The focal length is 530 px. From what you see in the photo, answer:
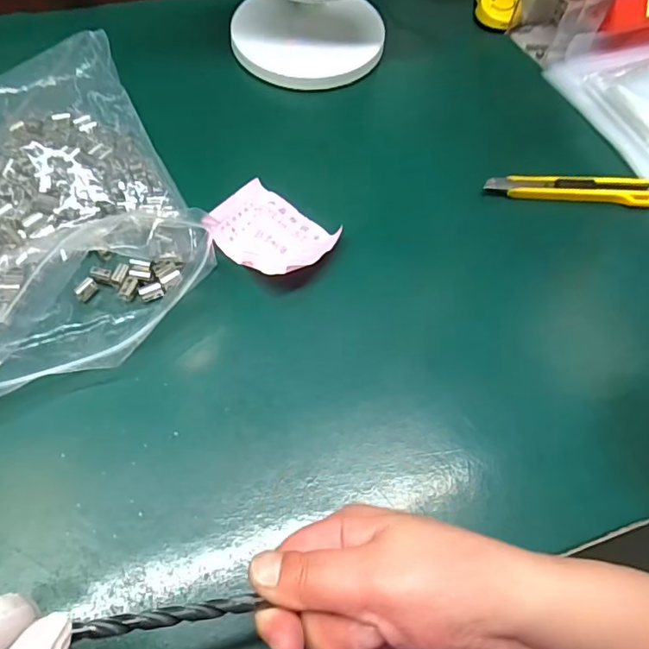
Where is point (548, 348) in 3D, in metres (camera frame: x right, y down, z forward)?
(0.147, 0.016, 0.356)

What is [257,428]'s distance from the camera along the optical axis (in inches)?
12.31

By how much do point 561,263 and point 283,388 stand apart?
0.224 meters

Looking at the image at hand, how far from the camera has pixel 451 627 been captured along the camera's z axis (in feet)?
0.621

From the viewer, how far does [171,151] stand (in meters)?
0.422

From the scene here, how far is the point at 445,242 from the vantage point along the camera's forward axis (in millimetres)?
398

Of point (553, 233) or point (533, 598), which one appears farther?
point (553, 233)

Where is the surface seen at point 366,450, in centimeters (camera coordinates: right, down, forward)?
(2.4, 7.4, 31.0)

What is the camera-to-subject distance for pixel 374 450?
12.21 inches

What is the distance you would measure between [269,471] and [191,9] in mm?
430

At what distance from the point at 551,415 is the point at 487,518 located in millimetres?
78

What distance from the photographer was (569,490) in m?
0.304

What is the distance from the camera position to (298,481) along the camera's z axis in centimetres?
29.7

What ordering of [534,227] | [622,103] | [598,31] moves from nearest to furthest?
[534,227] → [622,103] → [598,31]

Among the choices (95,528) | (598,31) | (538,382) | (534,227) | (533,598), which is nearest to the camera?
(533,598)

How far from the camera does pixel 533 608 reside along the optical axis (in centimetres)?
19.3

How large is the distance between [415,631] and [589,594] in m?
0.071

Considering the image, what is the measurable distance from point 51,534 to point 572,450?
0.299 metres

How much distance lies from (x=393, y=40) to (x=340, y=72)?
78 millimetres

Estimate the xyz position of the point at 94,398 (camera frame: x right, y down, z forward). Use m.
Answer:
(-0.139, 0.045, 0.314)

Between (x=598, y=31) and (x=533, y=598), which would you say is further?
(x=598, y=31)

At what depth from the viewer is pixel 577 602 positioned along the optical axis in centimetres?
19.9

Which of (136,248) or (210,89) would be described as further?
(210,89)
